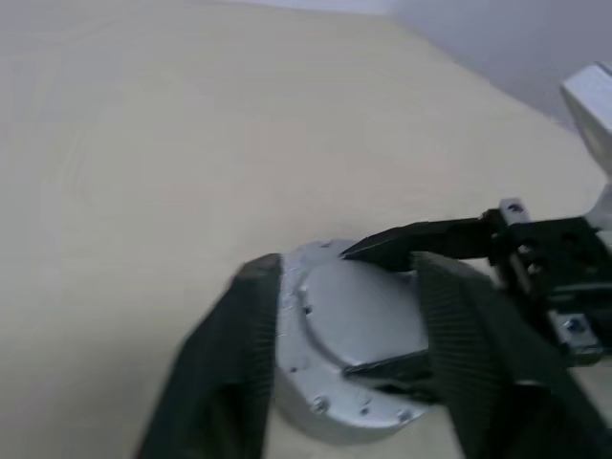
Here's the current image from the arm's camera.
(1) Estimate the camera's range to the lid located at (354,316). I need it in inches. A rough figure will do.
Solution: About 6 in.
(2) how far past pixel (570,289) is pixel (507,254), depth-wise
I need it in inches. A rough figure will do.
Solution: About 1 in.
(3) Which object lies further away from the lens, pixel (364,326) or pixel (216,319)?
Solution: Pixel (364,326).
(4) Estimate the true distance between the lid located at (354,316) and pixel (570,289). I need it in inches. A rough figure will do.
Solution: About 3 in.
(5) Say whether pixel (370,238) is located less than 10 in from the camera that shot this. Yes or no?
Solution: Yes.
